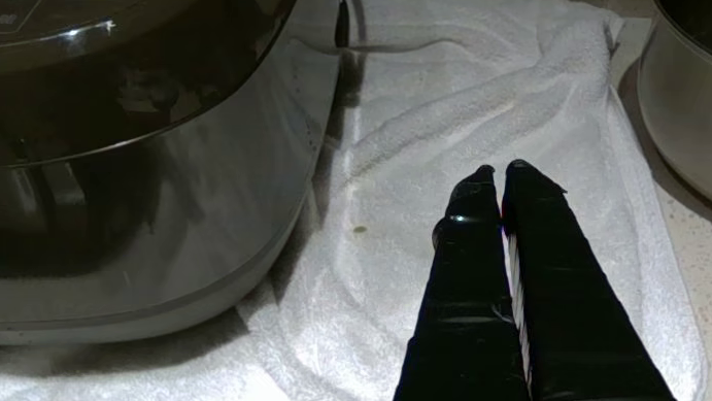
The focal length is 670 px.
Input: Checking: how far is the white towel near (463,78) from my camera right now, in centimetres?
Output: 51
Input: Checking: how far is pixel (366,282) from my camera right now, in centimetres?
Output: 38
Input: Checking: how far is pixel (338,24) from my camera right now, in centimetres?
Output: 45
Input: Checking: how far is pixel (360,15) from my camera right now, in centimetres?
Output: 57
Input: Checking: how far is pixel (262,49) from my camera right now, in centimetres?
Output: 29
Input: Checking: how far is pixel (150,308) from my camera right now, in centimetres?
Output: 31
